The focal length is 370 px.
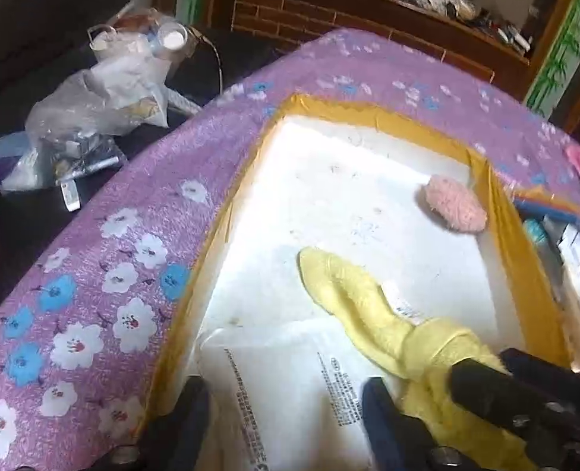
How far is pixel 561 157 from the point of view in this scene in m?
0.538

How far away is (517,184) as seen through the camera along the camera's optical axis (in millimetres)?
377

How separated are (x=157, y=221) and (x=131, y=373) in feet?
0.304

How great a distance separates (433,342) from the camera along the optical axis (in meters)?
0.155

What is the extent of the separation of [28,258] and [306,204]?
562 millimetres

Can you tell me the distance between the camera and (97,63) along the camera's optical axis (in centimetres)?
83.7

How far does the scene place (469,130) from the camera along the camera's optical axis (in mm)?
451

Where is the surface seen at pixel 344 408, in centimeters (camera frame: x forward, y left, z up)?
(14.6, -2.4, -7.5)

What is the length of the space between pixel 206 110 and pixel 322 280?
0.209 metres

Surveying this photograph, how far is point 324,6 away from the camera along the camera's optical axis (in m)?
1.102

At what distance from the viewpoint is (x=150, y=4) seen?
4.267ft

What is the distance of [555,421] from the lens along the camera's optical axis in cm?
7.6

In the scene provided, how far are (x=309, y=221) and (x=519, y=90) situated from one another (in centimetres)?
132.3

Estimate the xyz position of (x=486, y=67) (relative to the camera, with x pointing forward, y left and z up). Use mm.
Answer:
(1076, -694, 629)

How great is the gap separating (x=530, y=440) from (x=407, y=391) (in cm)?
7.6

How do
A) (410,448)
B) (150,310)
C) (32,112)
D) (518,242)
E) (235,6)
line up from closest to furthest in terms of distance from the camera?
(410,448) → (150,310) → (518,242) → (32,112) → (235,6)

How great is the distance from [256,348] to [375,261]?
0.103m

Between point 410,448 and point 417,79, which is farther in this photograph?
point 417,79

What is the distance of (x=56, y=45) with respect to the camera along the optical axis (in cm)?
79.1

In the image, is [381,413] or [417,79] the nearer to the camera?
[381,413]

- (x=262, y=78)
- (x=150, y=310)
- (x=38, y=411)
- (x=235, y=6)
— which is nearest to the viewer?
(x=38, y=411)

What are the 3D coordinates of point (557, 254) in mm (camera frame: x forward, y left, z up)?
(237, -215, -7)

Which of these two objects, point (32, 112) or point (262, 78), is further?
point (32, 112)
